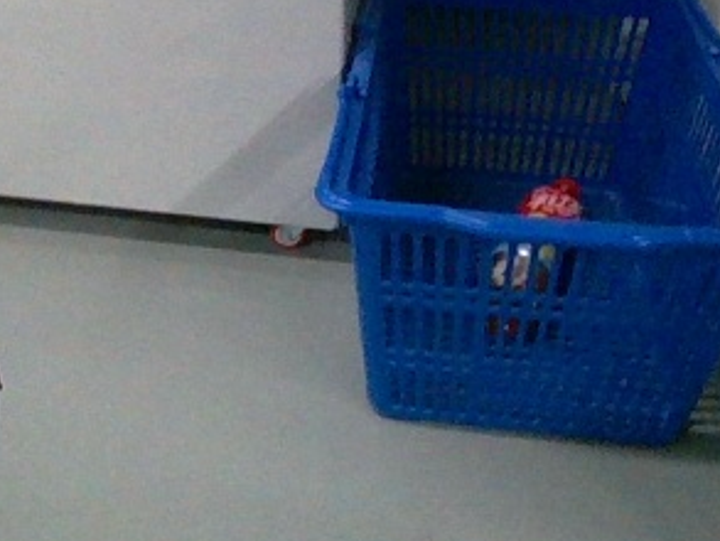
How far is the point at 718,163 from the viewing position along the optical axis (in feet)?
2.695

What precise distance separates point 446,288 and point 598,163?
0.411 metres

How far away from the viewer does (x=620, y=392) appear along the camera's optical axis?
806 mm

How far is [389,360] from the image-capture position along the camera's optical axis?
811 mm

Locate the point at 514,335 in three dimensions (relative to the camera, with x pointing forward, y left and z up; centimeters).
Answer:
(78.7, -12.1, -4.9)

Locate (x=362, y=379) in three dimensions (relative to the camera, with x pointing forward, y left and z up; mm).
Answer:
(887, -1, -95)

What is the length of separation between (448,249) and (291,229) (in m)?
0.282

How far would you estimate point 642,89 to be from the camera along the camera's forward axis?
1015mm

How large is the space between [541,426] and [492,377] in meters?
0.070

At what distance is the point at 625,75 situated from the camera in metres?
1.029

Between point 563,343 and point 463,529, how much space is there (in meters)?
0.163

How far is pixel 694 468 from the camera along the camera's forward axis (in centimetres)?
83.2

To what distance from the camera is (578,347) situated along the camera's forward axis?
0.779 metres

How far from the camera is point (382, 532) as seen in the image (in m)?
0.780

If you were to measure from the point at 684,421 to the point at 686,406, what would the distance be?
0.022 metres

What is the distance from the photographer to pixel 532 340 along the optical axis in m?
0.787

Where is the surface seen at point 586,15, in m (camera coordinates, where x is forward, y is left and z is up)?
(1.000, -0.233, 0.263)
